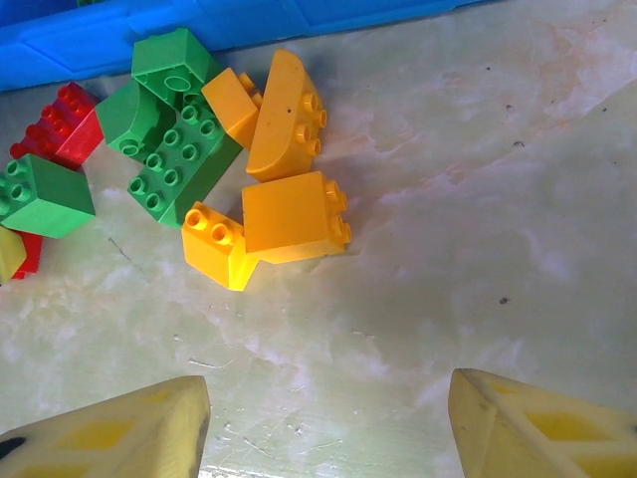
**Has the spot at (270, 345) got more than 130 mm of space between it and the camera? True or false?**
True.

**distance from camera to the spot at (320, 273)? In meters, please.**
That's 0.193 m.

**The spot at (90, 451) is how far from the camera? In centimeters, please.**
Estimated at 6.2 cm.

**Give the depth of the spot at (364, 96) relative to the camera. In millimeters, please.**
204 mm or so.

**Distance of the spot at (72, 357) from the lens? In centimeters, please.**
Roughly 22.9 cm from the viewpoint.

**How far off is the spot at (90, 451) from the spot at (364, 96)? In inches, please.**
Close to 7.5 in.

